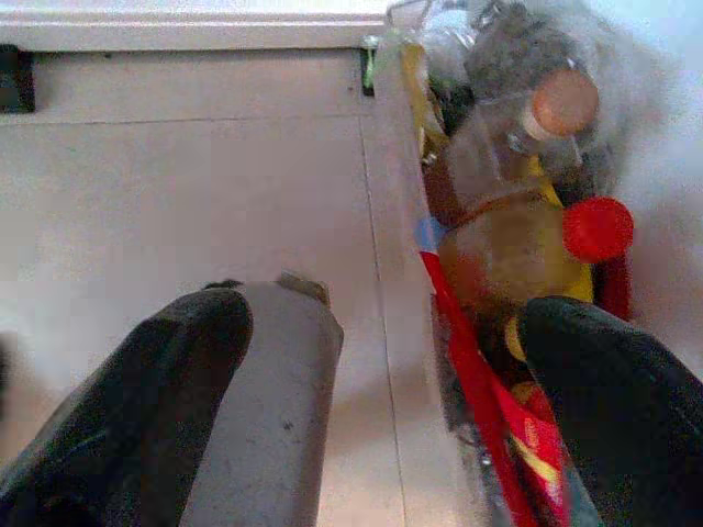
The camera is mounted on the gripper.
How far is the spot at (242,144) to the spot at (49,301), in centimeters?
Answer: About 30.2 cm.
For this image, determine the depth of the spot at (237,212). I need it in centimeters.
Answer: About 57.3 cm.
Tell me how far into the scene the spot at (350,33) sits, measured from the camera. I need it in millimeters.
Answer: About 557 mm.
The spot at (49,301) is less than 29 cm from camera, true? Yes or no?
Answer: No.
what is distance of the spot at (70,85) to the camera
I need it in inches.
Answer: About 22.1 in.
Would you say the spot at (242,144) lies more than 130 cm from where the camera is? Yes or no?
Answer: No.
